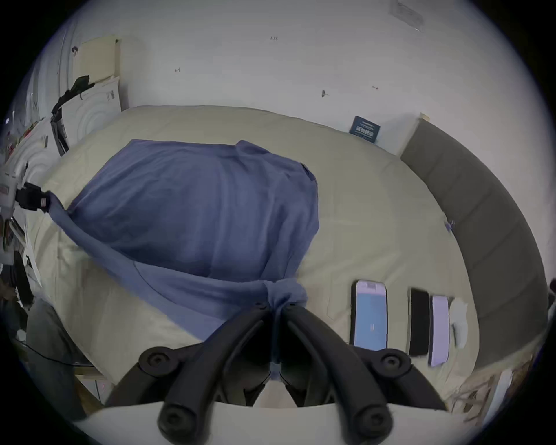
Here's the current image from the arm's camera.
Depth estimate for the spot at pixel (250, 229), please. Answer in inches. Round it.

10 inches.

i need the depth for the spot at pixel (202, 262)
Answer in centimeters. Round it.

21 centimeters.

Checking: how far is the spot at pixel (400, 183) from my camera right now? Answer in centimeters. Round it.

49 centimeters.

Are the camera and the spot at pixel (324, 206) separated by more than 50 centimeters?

No.

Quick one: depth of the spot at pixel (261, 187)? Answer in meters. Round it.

0.32 meters.

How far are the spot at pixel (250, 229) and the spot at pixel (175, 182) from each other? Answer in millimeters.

196 millimeters.

